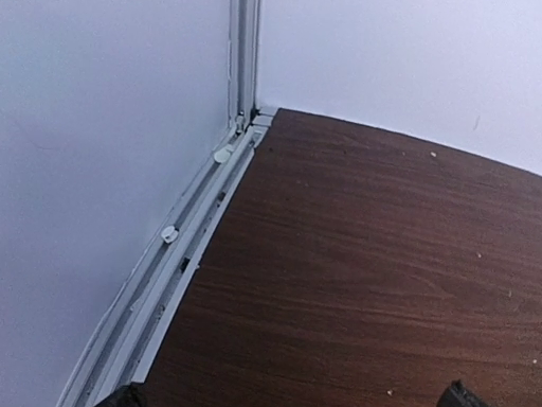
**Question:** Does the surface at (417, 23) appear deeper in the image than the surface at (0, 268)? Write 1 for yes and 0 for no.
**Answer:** 1

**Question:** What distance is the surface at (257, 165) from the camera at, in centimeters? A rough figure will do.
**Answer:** The camera is 36 cm from the surface at (257, 165).

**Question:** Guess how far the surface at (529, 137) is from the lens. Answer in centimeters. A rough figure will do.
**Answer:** Close to 38 cm.

